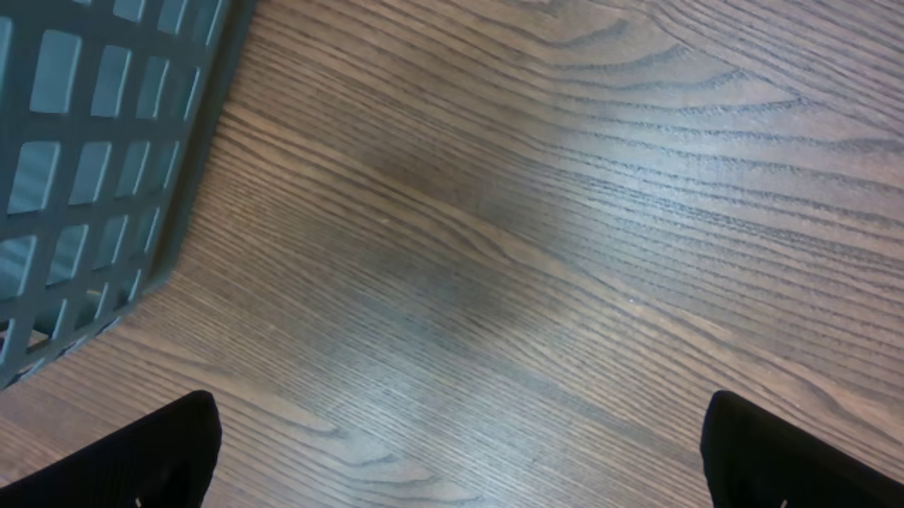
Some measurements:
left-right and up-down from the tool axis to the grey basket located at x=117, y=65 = left 0.122 m / up 0.062 m
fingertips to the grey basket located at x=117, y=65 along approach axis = 0.107 m
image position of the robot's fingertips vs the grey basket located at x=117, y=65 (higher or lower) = lower
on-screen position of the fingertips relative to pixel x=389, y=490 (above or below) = above
